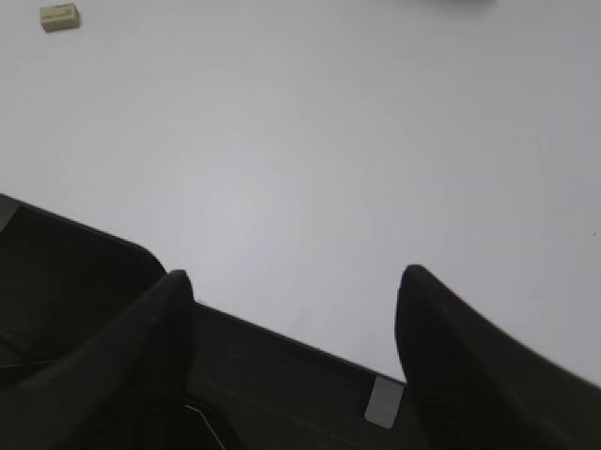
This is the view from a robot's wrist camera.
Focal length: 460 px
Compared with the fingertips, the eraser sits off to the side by 20.8 centimetres left.
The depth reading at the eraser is 42.0 centimetres.
